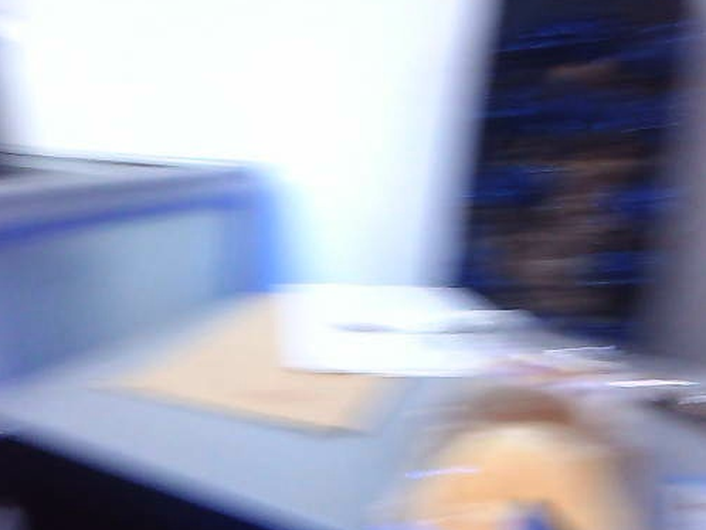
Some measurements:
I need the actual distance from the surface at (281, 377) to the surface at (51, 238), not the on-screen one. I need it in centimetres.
28.0cm
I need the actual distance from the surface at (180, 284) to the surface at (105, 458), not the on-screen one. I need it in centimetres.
44.2cm
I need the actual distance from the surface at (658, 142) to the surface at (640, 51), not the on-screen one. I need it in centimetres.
9.1cm
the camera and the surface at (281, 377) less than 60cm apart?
yes
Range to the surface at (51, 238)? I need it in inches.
21.4in
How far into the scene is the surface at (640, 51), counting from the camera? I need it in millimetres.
633mm
